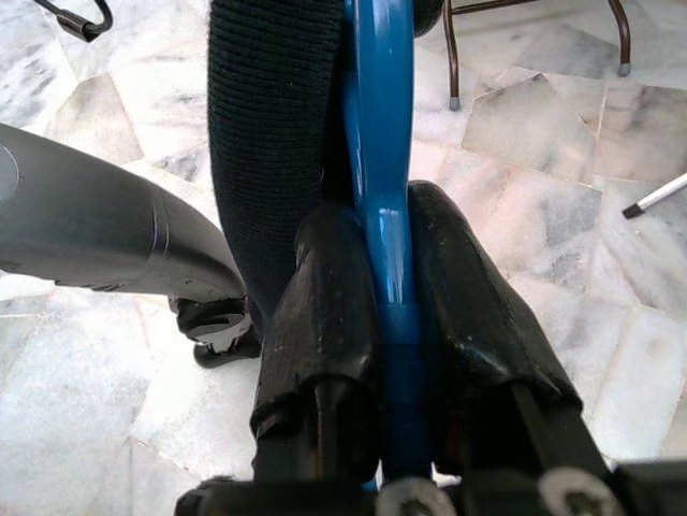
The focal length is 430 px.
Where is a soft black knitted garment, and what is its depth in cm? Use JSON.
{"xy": [273, 47], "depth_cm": 7.5}
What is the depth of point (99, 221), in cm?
27.9
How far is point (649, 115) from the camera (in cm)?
105.8
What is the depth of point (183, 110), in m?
1.113
